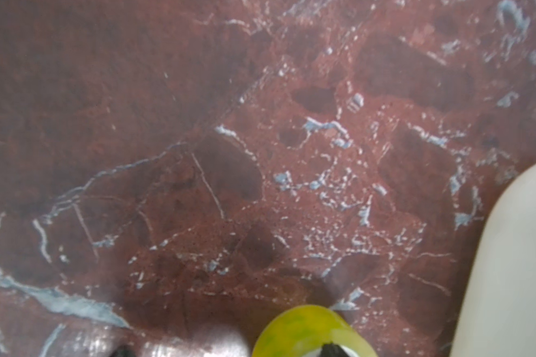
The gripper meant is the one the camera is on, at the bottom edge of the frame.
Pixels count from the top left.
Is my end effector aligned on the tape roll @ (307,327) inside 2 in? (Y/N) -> Y
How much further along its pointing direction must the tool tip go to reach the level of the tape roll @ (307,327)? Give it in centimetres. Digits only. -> 0.8
